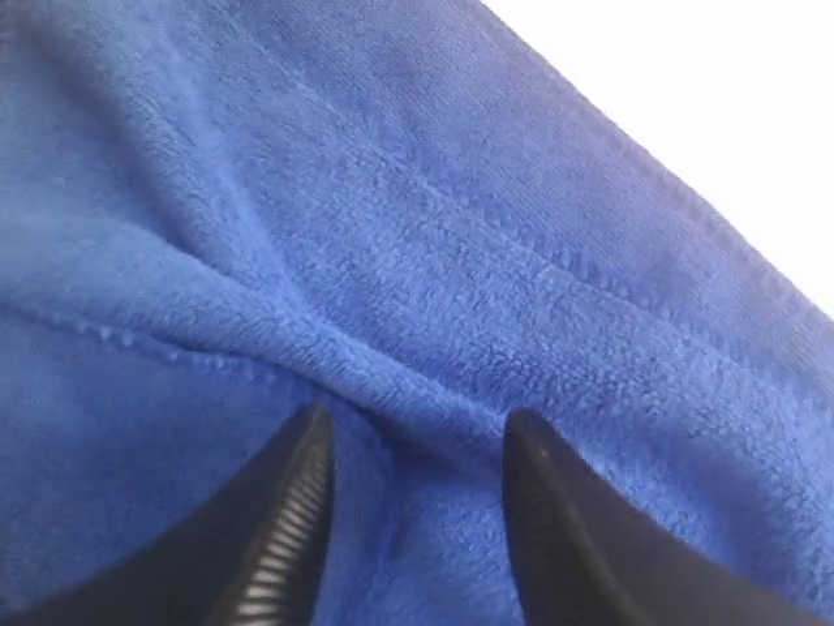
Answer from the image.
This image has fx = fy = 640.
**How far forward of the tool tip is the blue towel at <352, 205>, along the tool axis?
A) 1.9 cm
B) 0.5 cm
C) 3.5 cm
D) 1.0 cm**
C

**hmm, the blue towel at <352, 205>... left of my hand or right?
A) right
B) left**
B

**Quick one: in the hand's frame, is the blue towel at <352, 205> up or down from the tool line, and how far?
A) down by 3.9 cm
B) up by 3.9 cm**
B

